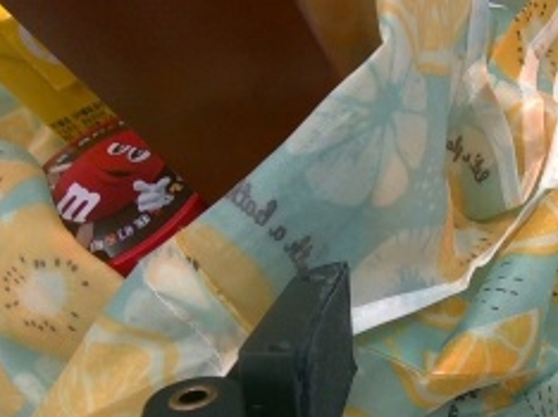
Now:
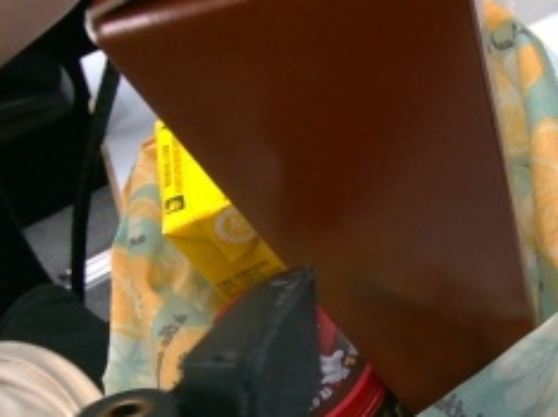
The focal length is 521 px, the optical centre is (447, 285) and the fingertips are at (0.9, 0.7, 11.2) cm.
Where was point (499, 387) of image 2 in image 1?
[296, 162]
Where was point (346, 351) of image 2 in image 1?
[173, 178]
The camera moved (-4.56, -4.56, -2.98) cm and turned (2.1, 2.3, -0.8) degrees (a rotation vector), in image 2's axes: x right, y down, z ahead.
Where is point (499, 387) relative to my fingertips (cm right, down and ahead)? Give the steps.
Same point in image 1: (296, 162)
Lens distortion: small
Corrected for the turn = (296, 162) rotated by (-2.1, -2.3, 0.8) degrees = (276, 178)
Disparity in x = 276 − 499 = -223 px
Pixels from centre = 276 − 447 = -171 px
Depth = (focal length × move right − pixels from centre × move ahead) ÷ disparity = (521 × (-4.56) − (-171) × (-2.98)) ÷ (-223) = (-2375.76 − 509.58) ÷ (-223) = -2885.34 ÷ (-223) = 12.9 cm
Right of the camera = (x − centre x) × depth ÷ focal length = (499 − 447) × 12.9 ÷ 521 = 1.3 cm
Down from the camera = (y − centre y) × depth ÷ focal length = (387 − 285) × 12.9 ÷ 521 = 2.5 cm
From the fingertips = (right, down, depth) − fingertips = (1.3, 2.5, 12.9) − (0.9, 0.7, 11.2) = (0.4, 1.8, 1.7) cm
Would closing now pinch that exact spot? no
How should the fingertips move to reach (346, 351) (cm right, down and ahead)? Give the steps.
Same point in image 1: (173, 178)
Lens distortion: small
Corrected for the turn = (173, 178) rotated by (-2.1, -2.3, 0.8) degrees = (149, 192)
Disparity in x = 149 − 346 = -197 px
Pixels from centre = 149 − 447 = -298 px
Depth = (focal length × move right − pixels from centre × move ahead) ÷ disparity = (521 × (-4.56) − (-298) × (-2.98)) ÷ (-197) = (-2375.76 − 888.04) ÷ (-197) = -3263.8 ÷ (-197) = 16.6 cm
Right of the camera = (x − centre x) × depth ÷ focal length = (346 − 447) × 16.6 ÷ 521 = -3.2 cm
Down from the camera = (y − centre y) × depth ÷ focal length = (351 − 285) × 16.6 ÷ 521 = 2.1 cm
From the fingertips = (right, down, depth) − fingertips = (-3.2, 2.1, 16.6) − (0.9, 0.7, 11.2) = (-4.1, 1.4, 5.4) cm
Would closing now pinch that exact spot? no
